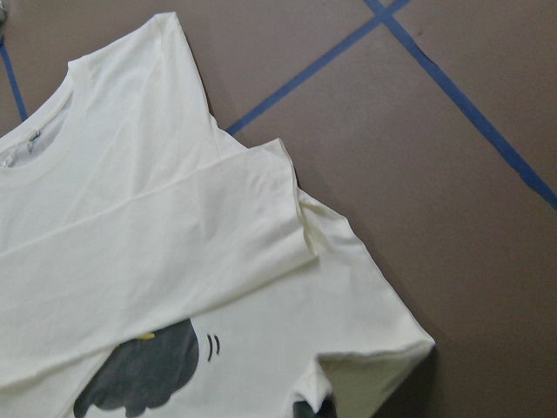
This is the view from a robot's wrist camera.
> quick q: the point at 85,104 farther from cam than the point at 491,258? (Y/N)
Y
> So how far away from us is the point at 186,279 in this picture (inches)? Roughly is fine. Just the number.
14
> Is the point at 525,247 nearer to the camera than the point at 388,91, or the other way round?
point at 525,247
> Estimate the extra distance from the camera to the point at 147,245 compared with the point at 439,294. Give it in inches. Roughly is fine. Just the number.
4
